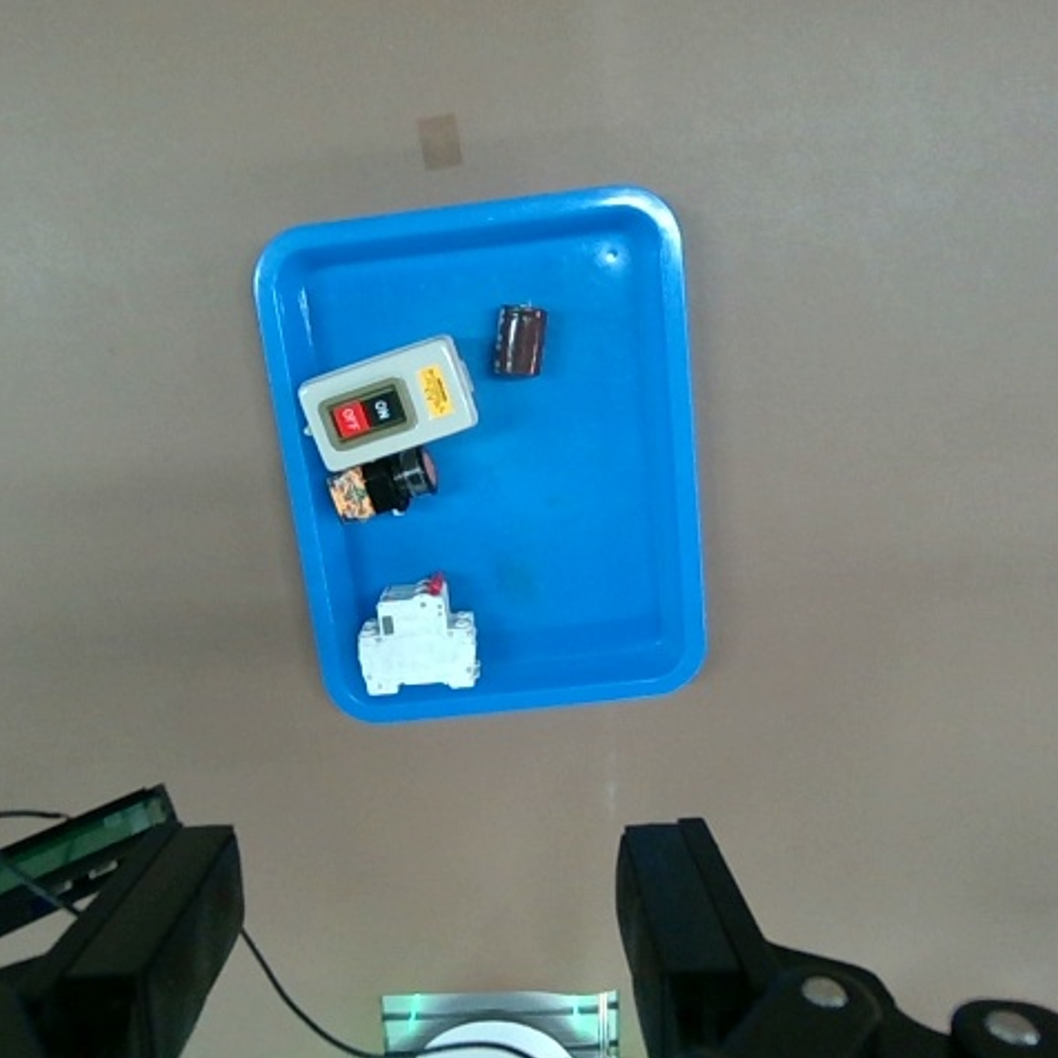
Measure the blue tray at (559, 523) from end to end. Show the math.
True size ~ 32.8 cm
Endpoints: (460, 208), (516, 710)
Apparent size = sqrt((516 - 460)**2 + (710 - 208)**2) = 505 px
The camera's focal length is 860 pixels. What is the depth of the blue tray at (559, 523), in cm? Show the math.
Depth = focal length * true size / apparent size = 860 * 32.8 / 505 = 55.9 cm
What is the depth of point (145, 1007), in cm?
12.2
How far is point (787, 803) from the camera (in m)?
0.647
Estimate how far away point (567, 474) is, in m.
0.583
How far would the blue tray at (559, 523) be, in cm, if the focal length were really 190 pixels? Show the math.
Depth = focal length * true size / apparent size = 190 * 32.8 / 505 = 12.3 cm
